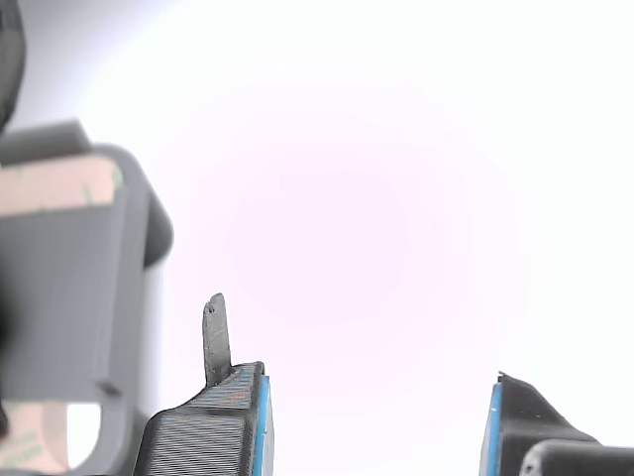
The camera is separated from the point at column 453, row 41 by 36.8cm.
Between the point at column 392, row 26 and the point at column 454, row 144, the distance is 9.2cm.
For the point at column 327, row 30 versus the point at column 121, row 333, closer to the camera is the point at column 121, row 333.
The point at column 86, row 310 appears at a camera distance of 27.0cm.
